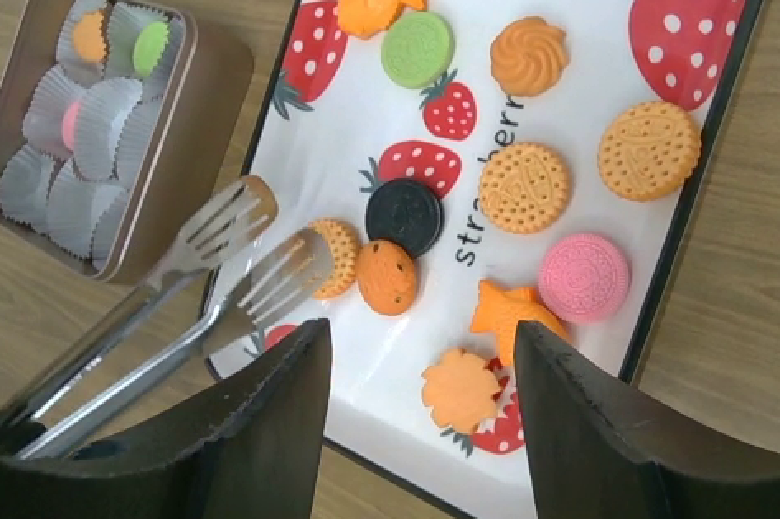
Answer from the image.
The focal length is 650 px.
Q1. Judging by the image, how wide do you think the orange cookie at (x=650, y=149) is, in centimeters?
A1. 4.5 centimeters

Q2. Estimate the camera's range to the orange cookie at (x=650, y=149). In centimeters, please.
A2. 29.4 centimeters

